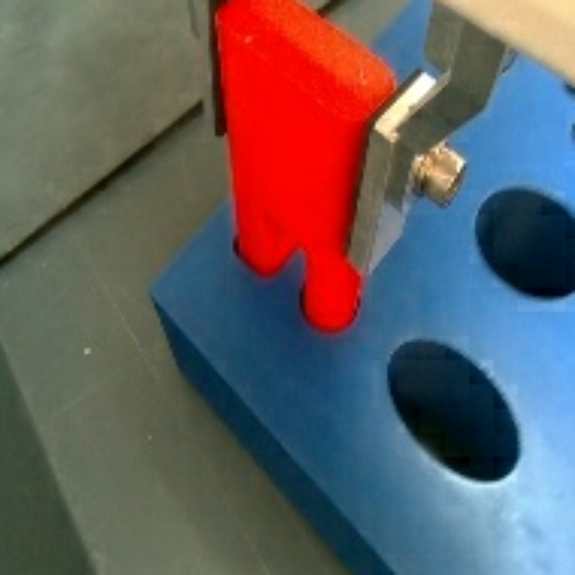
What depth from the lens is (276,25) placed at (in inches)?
4.98

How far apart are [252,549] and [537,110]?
19.5cm

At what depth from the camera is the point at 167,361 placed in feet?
0.754

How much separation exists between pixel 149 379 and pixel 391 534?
5.03 inches

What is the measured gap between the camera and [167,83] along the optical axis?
0.294 metres

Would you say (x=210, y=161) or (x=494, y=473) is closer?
(x=494, y=473)

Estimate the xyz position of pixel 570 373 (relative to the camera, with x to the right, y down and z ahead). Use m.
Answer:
(0.097, 0.022, 0.166)

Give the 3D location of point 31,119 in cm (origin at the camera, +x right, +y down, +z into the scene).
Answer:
(-14.5, -7.1, 25.8)

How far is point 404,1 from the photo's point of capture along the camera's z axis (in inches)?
13.77

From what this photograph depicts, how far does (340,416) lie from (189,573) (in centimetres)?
8.1

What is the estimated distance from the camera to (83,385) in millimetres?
226

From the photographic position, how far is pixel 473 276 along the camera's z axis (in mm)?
185

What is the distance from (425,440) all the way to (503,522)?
60 millimetres

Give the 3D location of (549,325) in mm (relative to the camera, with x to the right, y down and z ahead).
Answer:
(94, 10, 174)

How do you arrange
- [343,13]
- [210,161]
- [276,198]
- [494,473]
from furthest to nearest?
1. [343,13]
2. [210,161]
3. [494,473]
4. [276,198]

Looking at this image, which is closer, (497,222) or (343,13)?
(497,222)

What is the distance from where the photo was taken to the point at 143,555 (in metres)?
0.192

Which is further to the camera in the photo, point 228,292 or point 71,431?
point 71,431

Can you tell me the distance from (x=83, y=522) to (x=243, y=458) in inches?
2.79

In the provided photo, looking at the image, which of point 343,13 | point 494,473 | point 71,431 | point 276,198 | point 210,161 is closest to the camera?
point 276,198

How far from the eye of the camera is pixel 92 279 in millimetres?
253

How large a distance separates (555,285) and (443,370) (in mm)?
72

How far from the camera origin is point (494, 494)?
0.150m
